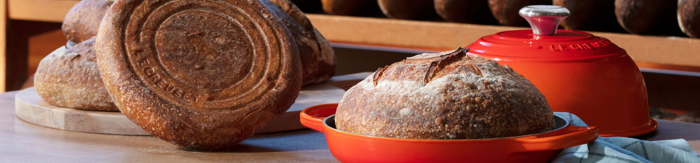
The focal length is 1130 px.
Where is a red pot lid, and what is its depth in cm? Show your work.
Pixel: (545, 40)
Edges: (467, 46), (625, 52)
Apparent size = √((625 - 467)² + (52 - 46)²) = 158 px
True size ≈ 17.3 cm
Depth = focal length × true size / apparent size = 1130 × 17.3 / 158 = 123.7 cm
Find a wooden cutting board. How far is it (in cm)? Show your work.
Pixel: (126, 127)
Edges: (17, 116), (364, 74)
Apparent size = √((364 - 17)² + (116 - 74)²) = 350 px
True size ≈ 40.0 cm
Depth = focal length × true size / apparent size = 1130 × 40.0 / 350 = 129.1 cm
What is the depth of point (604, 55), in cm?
122.1
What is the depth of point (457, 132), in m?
0.99
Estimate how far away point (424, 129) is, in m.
1.00
